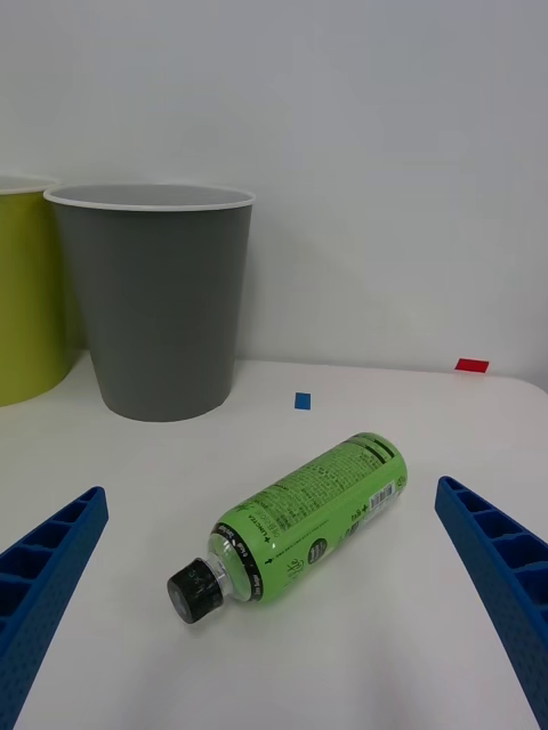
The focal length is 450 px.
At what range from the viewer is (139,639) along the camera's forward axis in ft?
0.919

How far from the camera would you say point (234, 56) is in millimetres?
480

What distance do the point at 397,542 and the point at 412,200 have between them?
1.299 ft

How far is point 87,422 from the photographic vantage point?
1.592 feet

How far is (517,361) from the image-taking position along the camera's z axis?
0.635 m

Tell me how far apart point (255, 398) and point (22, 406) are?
267 millimetres

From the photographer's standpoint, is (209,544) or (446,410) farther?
(446,410)

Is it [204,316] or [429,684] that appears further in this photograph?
[204,316]

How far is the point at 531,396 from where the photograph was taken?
59.0 cm

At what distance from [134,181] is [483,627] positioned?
565 millimetres

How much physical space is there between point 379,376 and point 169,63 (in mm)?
452

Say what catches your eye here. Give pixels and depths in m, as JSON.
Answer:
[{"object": "green bin", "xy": [30, 297], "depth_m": 0.475}, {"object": "gray bin", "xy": [160, 309], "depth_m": 0.424}, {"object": "bottle", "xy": [300, 521], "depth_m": 0.299}]

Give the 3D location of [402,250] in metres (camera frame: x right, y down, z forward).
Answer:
(0.169, -0.151, 0.571)

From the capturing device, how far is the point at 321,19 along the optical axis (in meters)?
0.462

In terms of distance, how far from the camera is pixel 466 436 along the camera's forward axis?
499mm

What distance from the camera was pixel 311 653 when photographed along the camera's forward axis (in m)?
0.279

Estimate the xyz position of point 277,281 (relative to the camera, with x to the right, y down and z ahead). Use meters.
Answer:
(0.011, -0.116, 0.596)

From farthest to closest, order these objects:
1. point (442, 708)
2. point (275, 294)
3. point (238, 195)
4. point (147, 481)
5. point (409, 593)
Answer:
point (275, 294)
point (238, 195)
point (147, 481)
point (409, 593)
point (442, 708)
